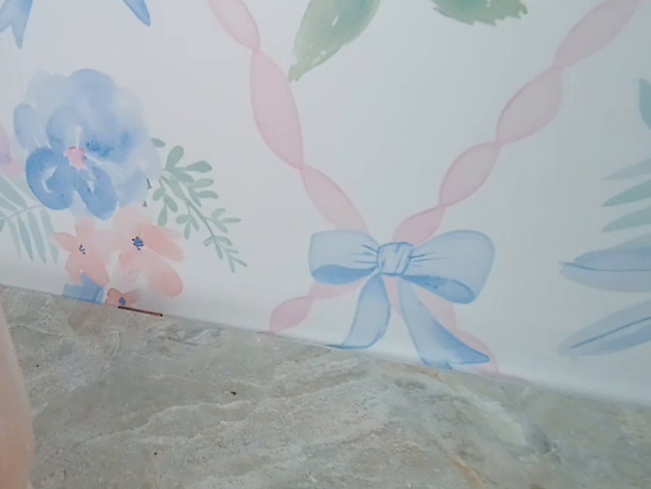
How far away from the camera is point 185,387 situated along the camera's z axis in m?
0.41

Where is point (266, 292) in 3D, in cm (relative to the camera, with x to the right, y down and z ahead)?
(-6.0, 4.4, 50.0)

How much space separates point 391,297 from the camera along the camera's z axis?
1.615 ft

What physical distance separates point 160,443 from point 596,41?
1.289ft

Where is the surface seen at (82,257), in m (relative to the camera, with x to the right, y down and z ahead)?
(-0.258, 0.012, 0.504)

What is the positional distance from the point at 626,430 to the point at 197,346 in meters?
0.33

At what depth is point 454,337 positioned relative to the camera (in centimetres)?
50.1

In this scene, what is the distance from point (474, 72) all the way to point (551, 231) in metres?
0.13

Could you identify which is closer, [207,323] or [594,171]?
[594,171]

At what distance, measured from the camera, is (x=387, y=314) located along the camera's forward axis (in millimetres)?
499

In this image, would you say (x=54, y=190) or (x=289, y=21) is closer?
(x=289, y=21)

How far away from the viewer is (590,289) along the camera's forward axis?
1.567ft

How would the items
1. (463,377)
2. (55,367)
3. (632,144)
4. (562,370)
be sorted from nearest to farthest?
(55,367), (632,144), (463,377), (562,370)

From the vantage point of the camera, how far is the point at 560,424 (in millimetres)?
441

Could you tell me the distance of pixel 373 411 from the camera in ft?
1.37

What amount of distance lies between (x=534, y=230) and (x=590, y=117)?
82 millimetres

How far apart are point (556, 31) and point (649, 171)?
115mm

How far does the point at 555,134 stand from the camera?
43.7 centimetres

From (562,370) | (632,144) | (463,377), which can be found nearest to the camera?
(632,144)

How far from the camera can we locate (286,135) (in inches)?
17.51

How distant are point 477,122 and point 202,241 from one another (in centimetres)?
24.4

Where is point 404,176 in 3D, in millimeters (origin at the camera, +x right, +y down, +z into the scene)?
(56, -50, 453)
